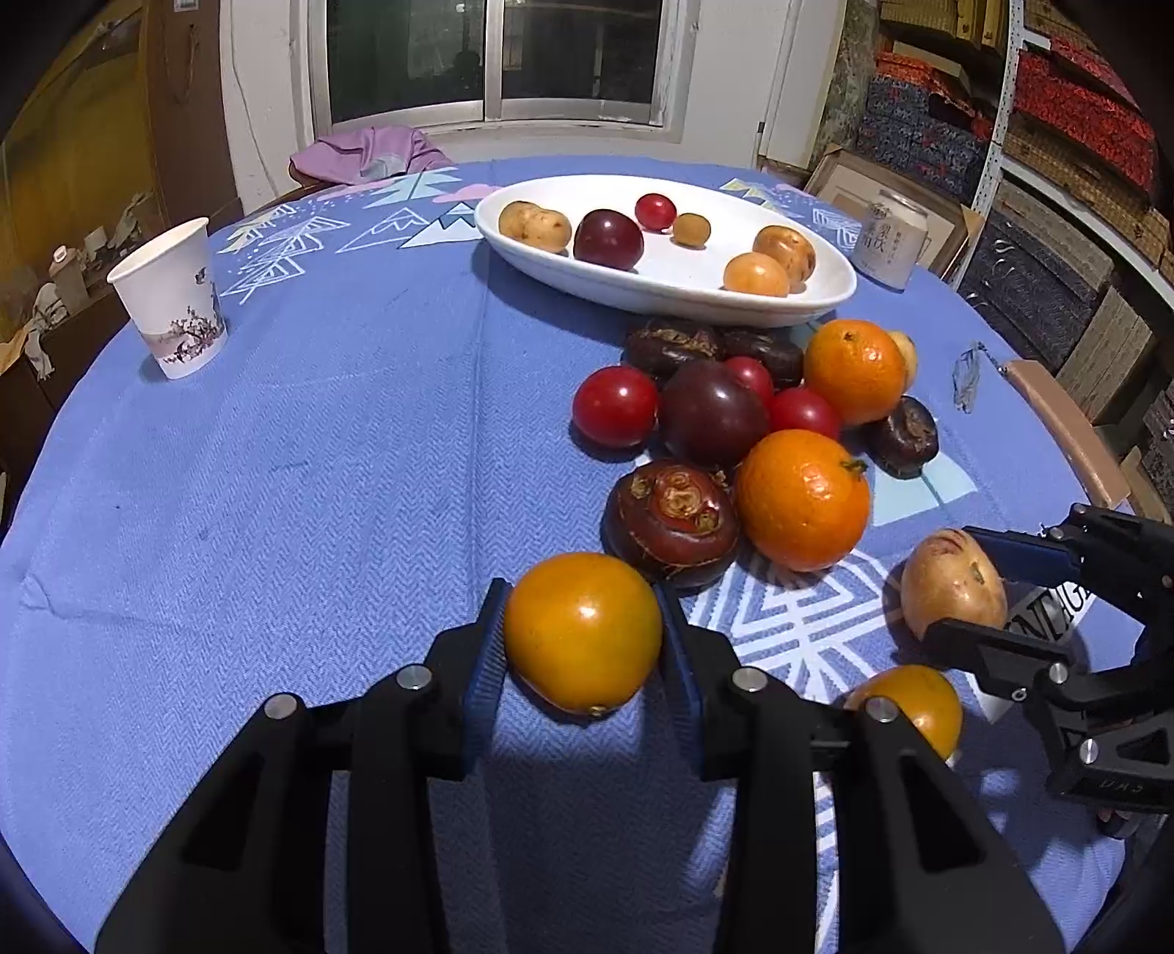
The estimated width of the cherry tomato at [613, 412] is 29 millimeters.
From the image, the width of the smooth orange fruit at [580, 617] is estimated at 36 millimeters.
Of the pair the white plate and the smooth orange fruit at [580, 617], the one farther out is the white plate.
